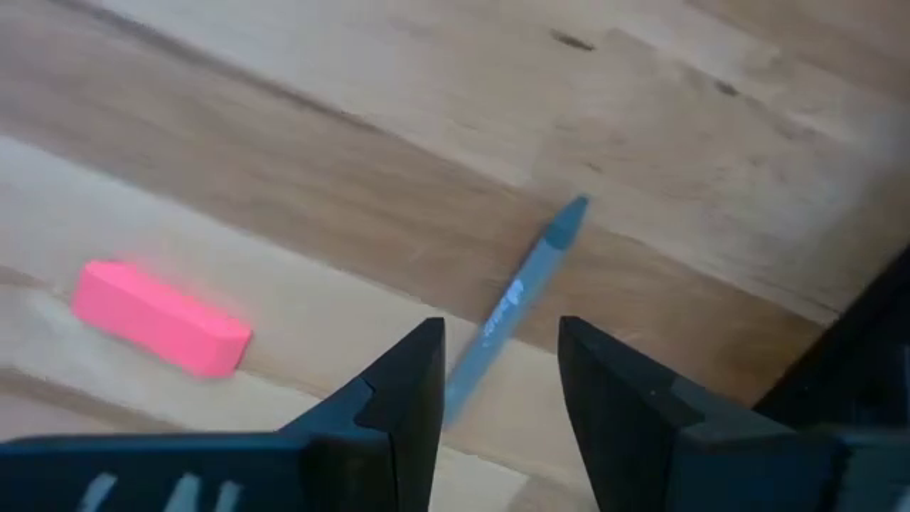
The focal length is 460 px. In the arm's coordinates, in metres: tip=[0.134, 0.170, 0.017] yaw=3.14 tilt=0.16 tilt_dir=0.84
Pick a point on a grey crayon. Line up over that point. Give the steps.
Grey crayon: at (515, 302)
Where the gripper would land: (511, 277)
Gap right in the picture: about 0.002 m
Gap up in the picture: about -0.008 m
Picture right, in the arm's axes = (cos(yaw), sin(yaw)) = (cos(3.14), sin(3.14)) = (-1.000, 0.002)
Picture up, in the arm's axes = (-sin(yaw), cos(yaw)) = (-0.002, -1.000)
Move = gap right * picture right + gap up * picture up = 0.002 * (-1.000, 0.002) + (-0.008) * (-0.002, -1.000) = (-0.002, 0.008) m
New position = tip + move = (0.134, 0.170) + (-0.002, 0.008) = (0.132, 0.178) m
Distance to move = sqrt((-0.002)^2 + 0.008^2) = 0.008 m
Already lined up (within 0.02 m)? 0.008 < 0.02, so yes
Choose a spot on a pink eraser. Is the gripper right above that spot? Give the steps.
Pink eraser: at (161, 316)
Where the gripper would land: (511, 277)
Gap right in the picture: about -0.106 m
Gap up in the picture: about -0.014 m
Picture right, in the arm's axes = (cos(yaw), sin(yaw)) = (cos(3.14), sin(3.14)) = (-1.000, 0.002)
Picture up, in the arm's axes = (-sin(yaw), cos(yaw)) = (-0.002, -1.000)
Move = gap right * picture right + gap up * picture up = -0.106 * (-1.000, 0.002) + (-0.014) * (-0.002, -1.000) = (0.106, 0.014) m
New position = tip + move = (0.134, 0.170) + (0.106, 0.014) = (0.240, 0.184) m
Distance to move = sqrt(0.106^2 + 0.014^2) = 0.107 m
Lined up (within 0.02 m)? 0.107 >= 0.02, so no
